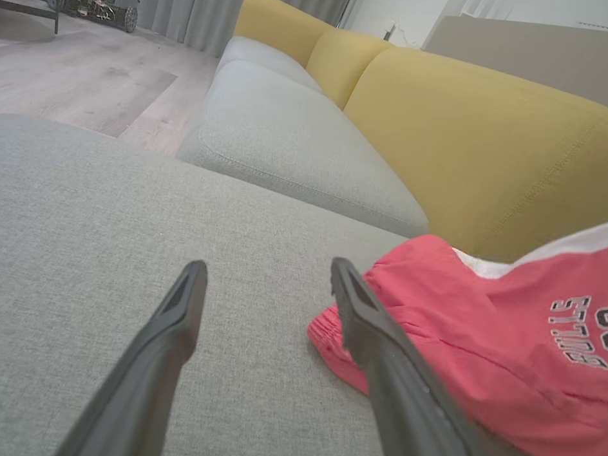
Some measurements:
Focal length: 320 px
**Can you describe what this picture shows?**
A gripper's two dark fingers hover over a grey sofa with yellow back cushions, where a red and white garment with lettering lies on the right.

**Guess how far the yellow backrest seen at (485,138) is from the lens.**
29.2 in

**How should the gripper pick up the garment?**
Pinch a fold and lift gently.

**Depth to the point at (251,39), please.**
99.5 in

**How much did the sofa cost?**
The photo can't tell me its price.

